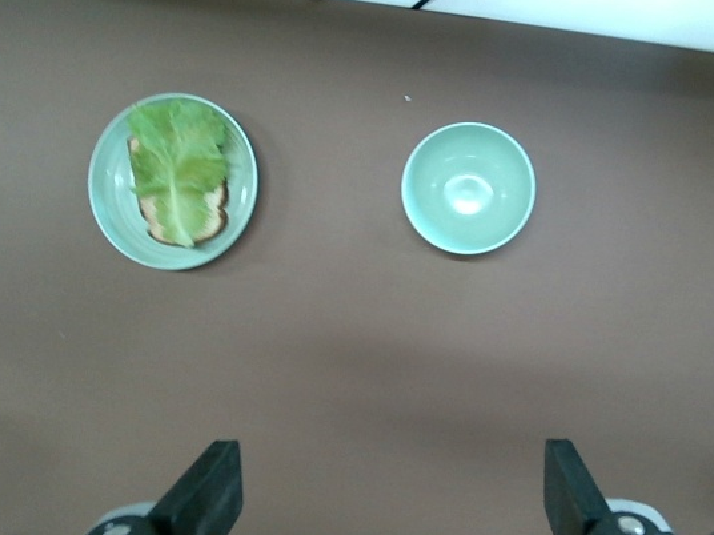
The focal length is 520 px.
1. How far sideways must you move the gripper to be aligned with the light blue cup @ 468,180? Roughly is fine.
right: 0.06 m
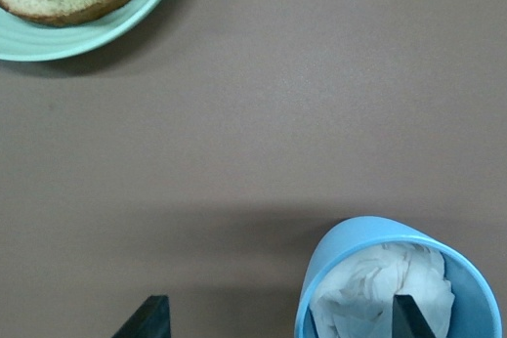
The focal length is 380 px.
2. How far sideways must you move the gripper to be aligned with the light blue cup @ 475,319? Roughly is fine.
right: 0.08 m
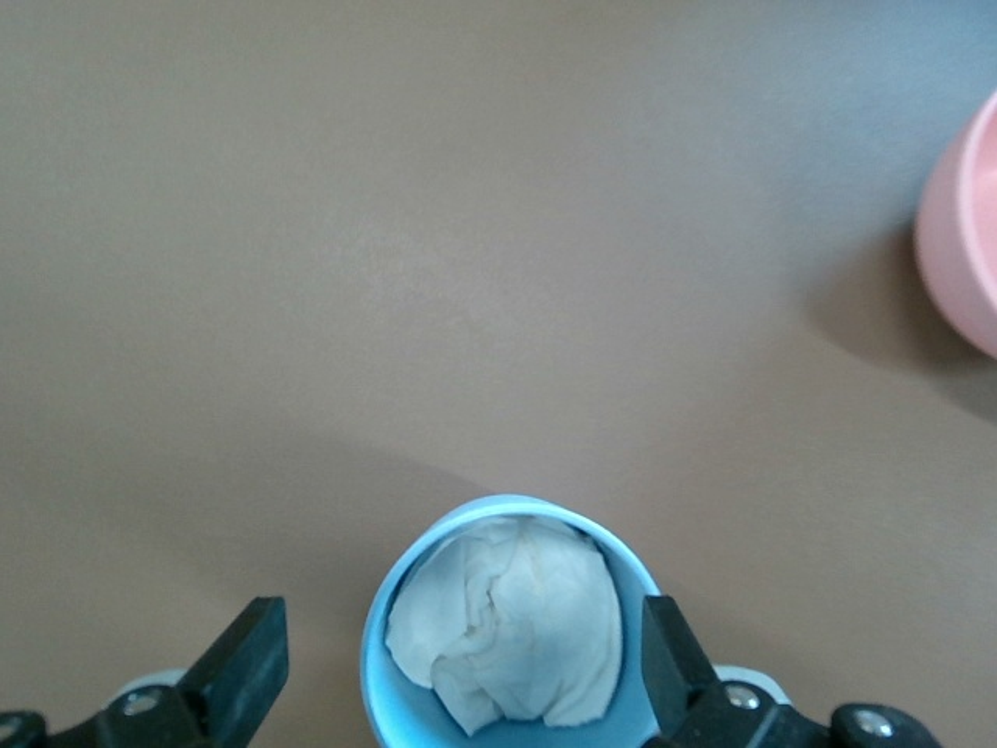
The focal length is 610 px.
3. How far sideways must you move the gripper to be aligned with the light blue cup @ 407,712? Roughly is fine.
left: 0.02 m
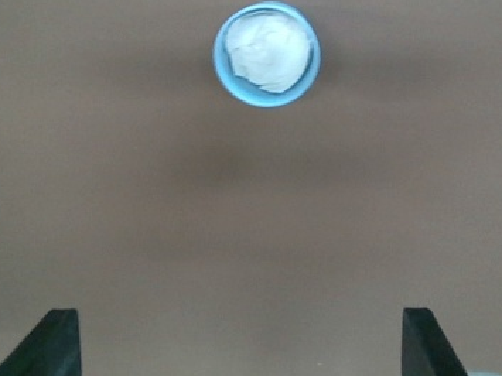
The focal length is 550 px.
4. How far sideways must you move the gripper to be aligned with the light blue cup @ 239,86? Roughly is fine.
left: 0.02 m
